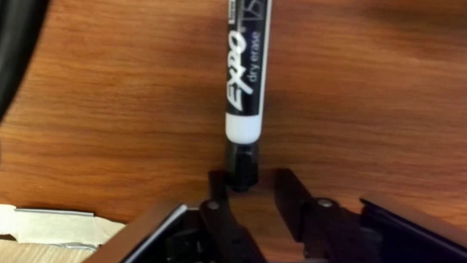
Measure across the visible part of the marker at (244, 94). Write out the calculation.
Real size ≈ 1.7 cm
Edges: (226, 94), (264, 96)
Size in the image = sqrt((264 - 226)^2 + (96 - 94)^2) = 38 px
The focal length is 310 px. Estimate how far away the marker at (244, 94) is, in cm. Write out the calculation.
Depth = focal length * real size / size in the image = 310 * 1.7 / 38 = 13.9 cm
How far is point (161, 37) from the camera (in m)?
0.146
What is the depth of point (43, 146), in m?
0.175
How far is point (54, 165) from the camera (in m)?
0.179
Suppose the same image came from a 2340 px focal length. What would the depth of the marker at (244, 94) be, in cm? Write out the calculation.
Depth = focal length * real size / size in the image = 2340 * 1.7 / 38 = 104.7 cm
